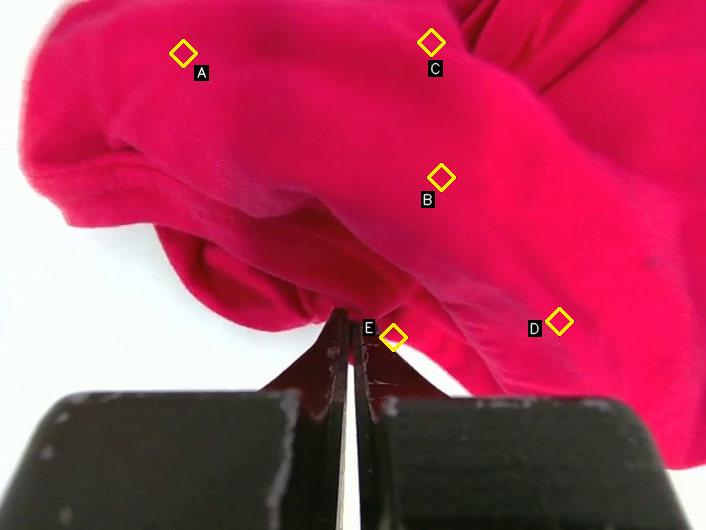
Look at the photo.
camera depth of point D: 5.2 inches
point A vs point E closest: Point A
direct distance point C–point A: 2.6 inches
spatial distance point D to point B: 2.3 inches
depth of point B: 4.6 inches
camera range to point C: 4.5 inches
